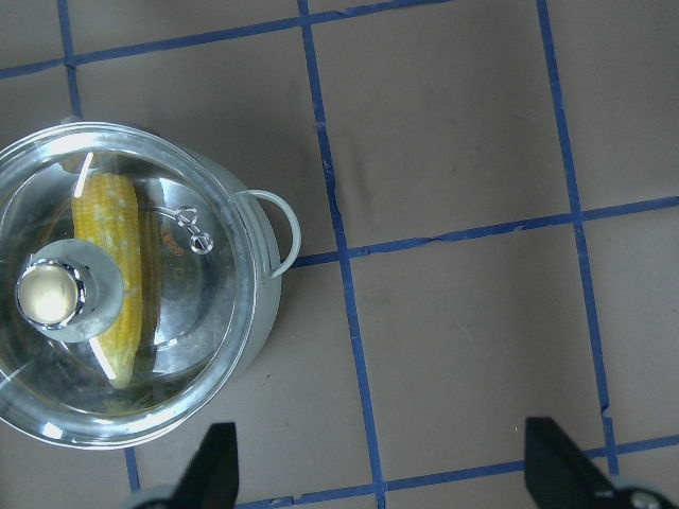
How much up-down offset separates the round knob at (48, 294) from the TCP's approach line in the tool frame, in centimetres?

Target offset 1.7 cm up.

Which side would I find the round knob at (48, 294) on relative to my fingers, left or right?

Left, as far as I can tell.

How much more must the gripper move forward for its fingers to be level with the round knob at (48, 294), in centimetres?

14.7 cm.

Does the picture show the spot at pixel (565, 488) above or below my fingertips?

In the picture, the spot at pixel (565, 488) is below the fingertips.

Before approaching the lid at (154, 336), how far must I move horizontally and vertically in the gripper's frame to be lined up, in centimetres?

It's 17.7 cm left and 4.4 cm down in the gripper's frame.

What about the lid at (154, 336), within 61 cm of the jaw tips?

yep

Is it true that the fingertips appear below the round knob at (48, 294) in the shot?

Yep.

